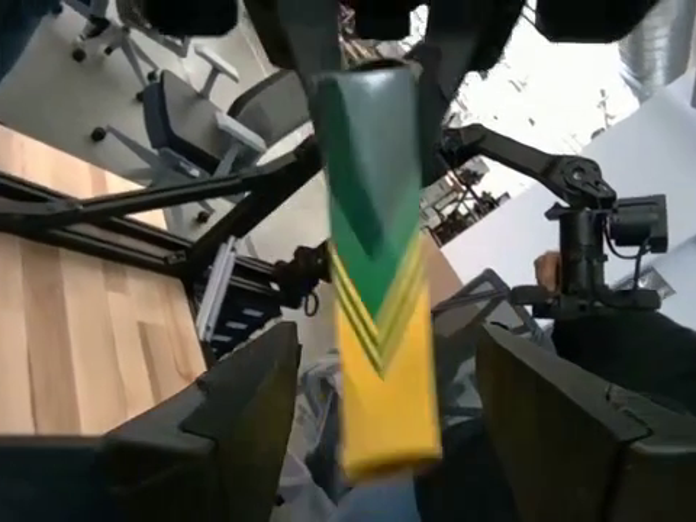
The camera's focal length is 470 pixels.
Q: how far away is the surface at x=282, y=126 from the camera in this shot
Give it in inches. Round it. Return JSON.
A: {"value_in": 84}
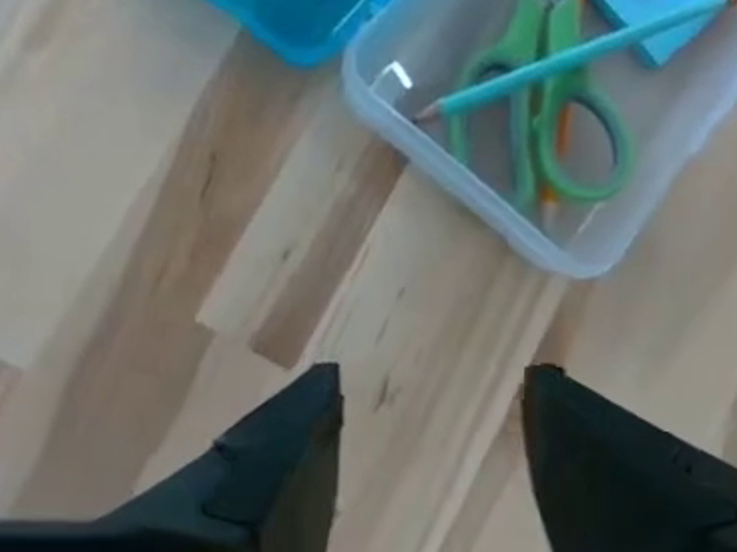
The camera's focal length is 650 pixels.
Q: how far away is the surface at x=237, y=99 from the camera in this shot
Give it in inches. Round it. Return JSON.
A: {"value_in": 11}
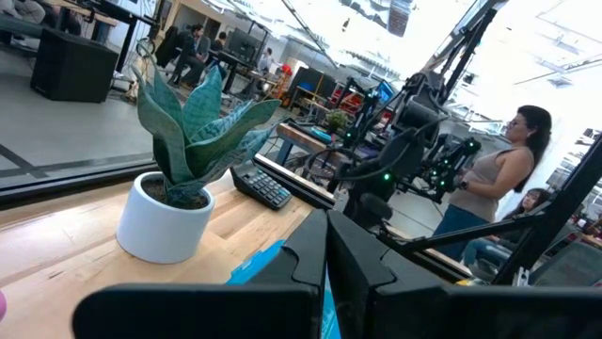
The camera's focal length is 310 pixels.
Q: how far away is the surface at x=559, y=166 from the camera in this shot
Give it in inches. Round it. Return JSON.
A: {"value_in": 152}
